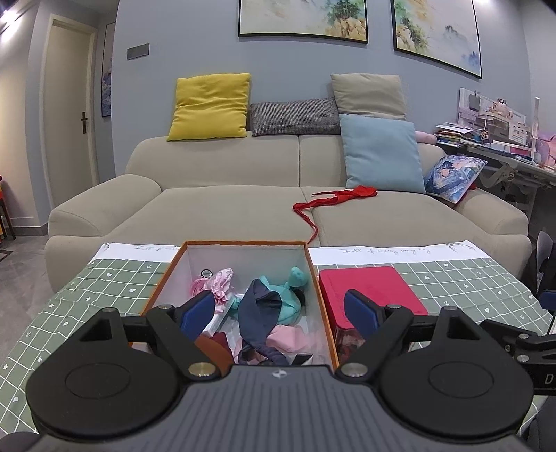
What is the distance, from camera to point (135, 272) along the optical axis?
0.530 m

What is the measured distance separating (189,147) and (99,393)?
4.535 feet

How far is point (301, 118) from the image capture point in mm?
1277

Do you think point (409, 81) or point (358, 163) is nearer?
point (358, 163)

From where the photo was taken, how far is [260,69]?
128.1 cm

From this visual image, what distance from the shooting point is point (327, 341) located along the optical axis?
0.768ft

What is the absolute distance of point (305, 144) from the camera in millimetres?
1290

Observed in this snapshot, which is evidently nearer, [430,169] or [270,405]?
[270,405]

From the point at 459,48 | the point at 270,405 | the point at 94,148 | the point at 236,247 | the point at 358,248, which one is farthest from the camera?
the point at 94,148

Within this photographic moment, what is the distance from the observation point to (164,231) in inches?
30.14

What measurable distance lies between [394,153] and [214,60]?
1.136 meters

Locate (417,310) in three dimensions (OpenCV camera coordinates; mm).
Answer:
(163, 92, 263)

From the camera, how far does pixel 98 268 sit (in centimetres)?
52.7

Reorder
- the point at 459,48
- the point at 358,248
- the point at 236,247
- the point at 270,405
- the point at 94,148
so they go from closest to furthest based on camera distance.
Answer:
the point at 270,405 < the point at 236,247 < the point at 358,248 < the point at 459,48 < the point at 94,148

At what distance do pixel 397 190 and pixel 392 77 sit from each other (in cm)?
73.6

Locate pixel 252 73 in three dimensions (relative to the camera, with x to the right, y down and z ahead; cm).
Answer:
(-15.1, -91.0, 129.0)

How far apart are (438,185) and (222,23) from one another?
1515mm

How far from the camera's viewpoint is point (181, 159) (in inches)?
49.62

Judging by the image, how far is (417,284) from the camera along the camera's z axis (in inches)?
19.75

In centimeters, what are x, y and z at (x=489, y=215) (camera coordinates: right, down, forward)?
(91.2, -6.8, 84.6)

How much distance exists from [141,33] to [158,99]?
0.527 m

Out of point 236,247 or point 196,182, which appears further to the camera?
point 196,182

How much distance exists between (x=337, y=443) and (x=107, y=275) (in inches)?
24.74
